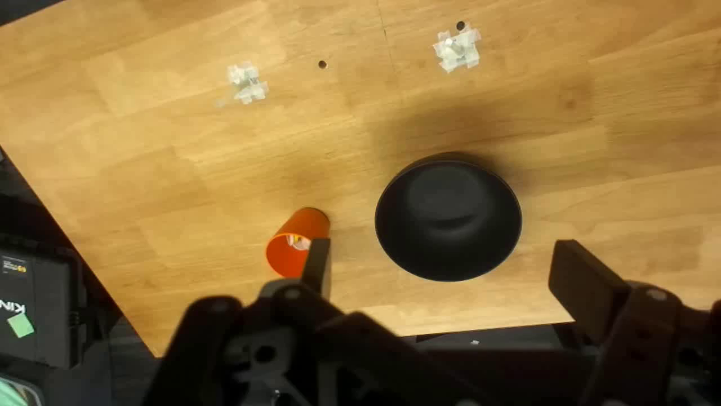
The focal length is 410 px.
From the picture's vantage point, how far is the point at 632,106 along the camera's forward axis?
17.85 inches

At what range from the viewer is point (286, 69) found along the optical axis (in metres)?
0.494

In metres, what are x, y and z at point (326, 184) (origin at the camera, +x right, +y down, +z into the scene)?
(-0.048, -0.028, 0.564)

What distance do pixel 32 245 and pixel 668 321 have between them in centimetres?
181.1

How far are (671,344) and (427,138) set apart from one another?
1.426ft

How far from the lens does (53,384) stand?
5.383ft

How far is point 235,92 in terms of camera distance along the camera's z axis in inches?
20.42

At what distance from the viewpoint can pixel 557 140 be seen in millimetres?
484

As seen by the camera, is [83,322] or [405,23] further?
[83,322]

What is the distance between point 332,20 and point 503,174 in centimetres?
27.5

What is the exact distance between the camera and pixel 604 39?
0.426m

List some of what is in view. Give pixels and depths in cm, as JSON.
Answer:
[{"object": "orange cup", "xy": [309, 222], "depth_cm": 54.5}, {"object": "black bowl", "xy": [449, 222], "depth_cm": 55.6}]

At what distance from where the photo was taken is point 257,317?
11.2cm

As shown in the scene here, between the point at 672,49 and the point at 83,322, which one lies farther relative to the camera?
the point at 83,322

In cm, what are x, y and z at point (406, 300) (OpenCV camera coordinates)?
(7.0, 14.9, 64.5)

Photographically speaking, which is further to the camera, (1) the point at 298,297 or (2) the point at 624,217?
(2) the point at 624,217

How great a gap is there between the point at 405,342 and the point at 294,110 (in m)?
0.463

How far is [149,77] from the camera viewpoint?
0.528 meters
